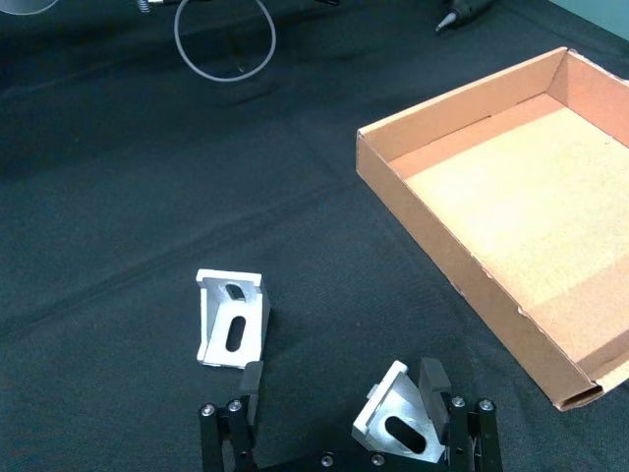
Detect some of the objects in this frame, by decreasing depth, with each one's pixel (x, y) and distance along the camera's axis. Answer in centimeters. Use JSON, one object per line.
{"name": "brown cardboard box", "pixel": [514, 181], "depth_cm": 28.8}
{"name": "silver metal bracket", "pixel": [235, 309], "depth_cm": 23.0}
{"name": "silver metal bracket", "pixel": [394, 419], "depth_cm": 19.6}

